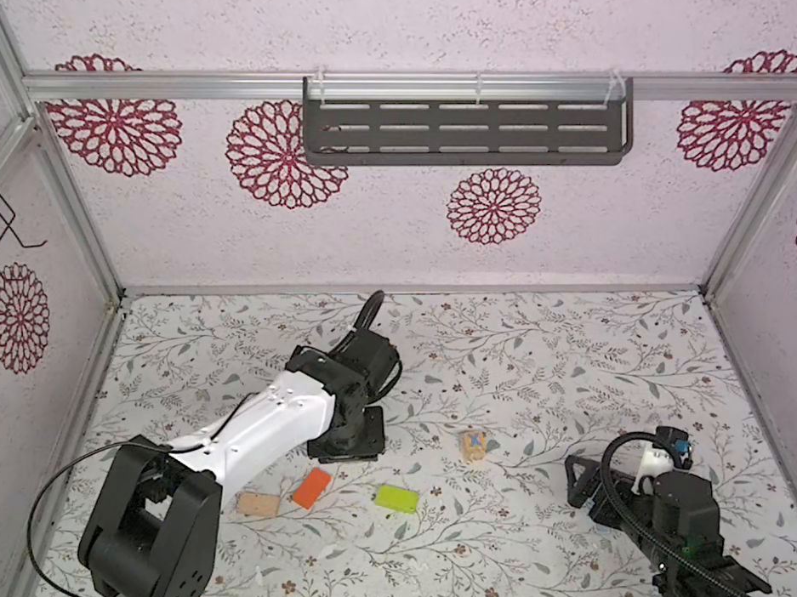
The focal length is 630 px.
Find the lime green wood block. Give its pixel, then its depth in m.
(395, 497), 0.961 m
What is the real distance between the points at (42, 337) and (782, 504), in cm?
119.7
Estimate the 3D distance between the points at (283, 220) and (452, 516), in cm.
60.5
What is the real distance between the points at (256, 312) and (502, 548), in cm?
62.5
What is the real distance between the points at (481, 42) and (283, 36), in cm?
28.6
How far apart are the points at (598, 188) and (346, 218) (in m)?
0.452
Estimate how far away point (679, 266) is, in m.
1.247
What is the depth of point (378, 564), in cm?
89.7
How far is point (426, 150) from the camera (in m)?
0.958
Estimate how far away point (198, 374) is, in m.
1.114
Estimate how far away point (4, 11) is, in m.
0.876
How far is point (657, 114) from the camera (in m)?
1.010
